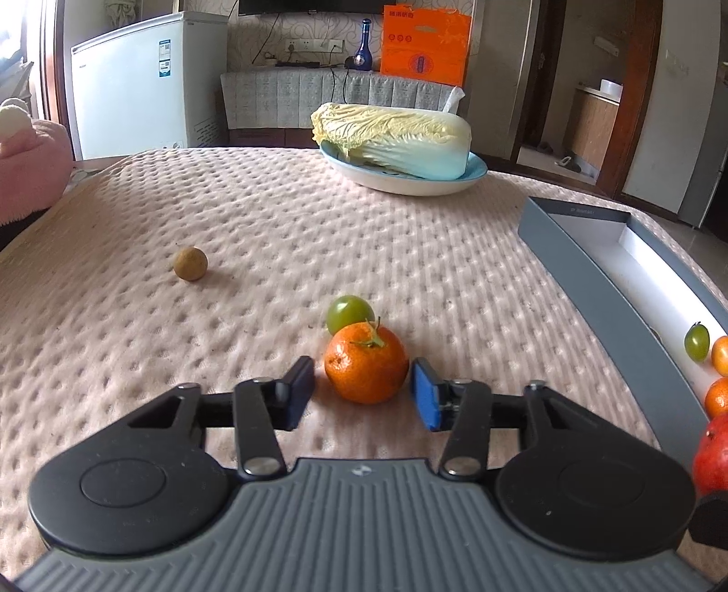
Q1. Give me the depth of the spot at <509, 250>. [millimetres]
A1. That's 289 millimeters.

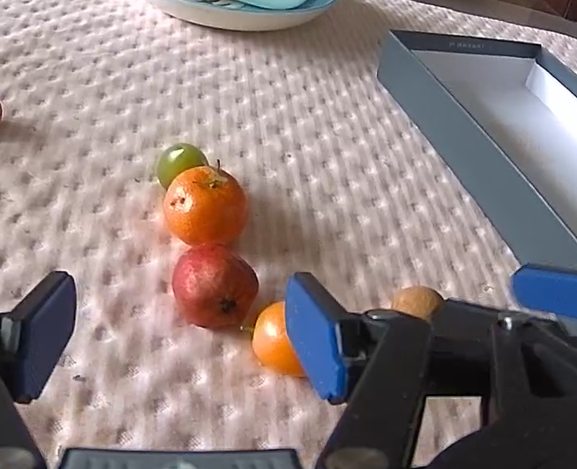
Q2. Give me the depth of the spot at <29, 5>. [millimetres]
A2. That's 430 millimeters.

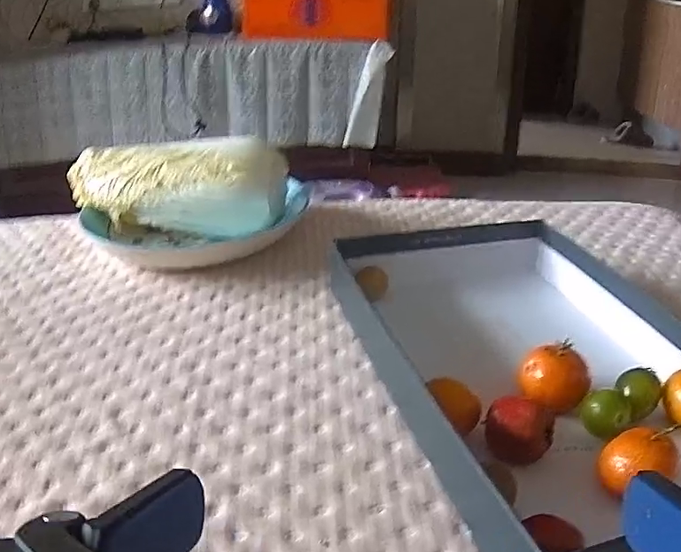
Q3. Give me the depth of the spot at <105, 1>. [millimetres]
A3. That's 2027 millimeters.

